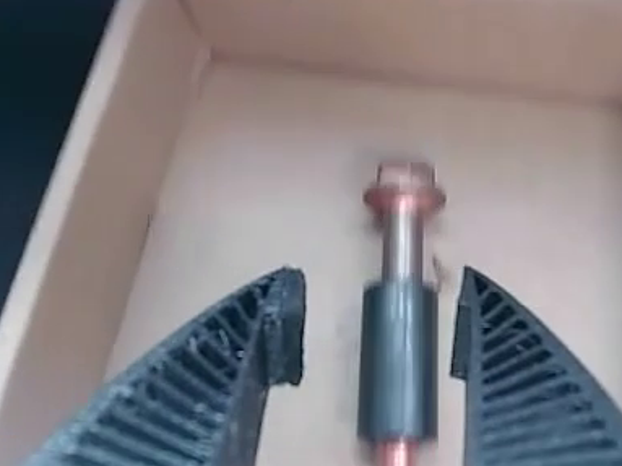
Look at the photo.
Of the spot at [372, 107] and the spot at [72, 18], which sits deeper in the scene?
spot at [72, 18]
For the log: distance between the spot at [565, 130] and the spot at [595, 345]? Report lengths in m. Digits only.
0.061
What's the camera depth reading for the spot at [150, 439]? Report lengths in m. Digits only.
0.094
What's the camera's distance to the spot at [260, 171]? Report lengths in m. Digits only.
0.211
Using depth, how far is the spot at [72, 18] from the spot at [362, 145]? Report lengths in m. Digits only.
0.116
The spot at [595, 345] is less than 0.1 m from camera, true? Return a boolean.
False
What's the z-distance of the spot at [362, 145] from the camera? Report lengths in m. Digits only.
0.212
